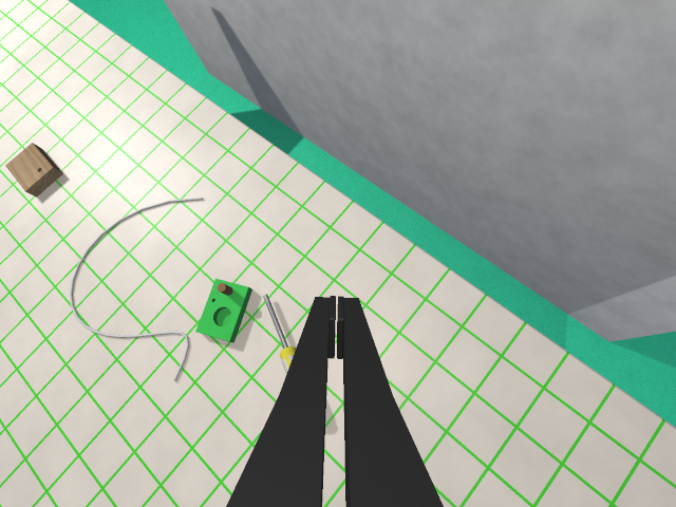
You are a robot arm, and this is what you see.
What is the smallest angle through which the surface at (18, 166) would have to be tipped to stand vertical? about 90 deg
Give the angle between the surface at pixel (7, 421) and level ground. about 0 deg
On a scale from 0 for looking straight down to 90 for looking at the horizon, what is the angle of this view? about 20 deg
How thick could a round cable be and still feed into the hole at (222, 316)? about 0.022 m
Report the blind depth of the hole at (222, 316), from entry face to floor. about 0.009 m
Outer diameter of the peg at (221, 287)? about 0.010 m
